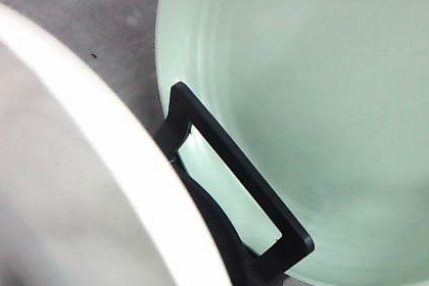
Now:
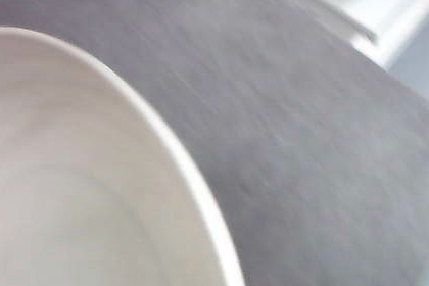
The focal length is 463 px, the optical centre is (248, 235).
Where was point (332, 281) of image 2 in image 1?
out of view
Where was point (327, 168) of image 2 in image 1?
out of view
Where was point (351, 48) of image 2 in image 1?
out of view
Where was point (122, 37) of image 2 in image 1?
out of view
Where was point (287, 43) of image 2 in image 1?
out of view
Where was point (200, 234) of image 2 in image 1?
moved
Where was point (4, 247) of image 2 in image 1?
out of view
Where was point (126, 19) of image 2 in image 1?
out of view
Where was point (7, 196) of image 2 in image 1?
out of view
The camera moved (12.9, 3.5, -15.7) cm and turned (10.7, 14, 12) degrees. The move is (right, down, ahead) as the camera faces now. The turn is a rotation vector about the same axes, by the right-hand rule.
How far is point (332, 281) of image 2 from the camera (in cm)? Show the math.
Match in image 1: out of view, so can't triangulate
Estimated depth ~ 53.6 cm
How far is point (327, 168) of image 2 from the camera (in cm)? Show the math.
Match in image 1: out of view, so can't triangulate
Estimated depth ~ 62.0 cm
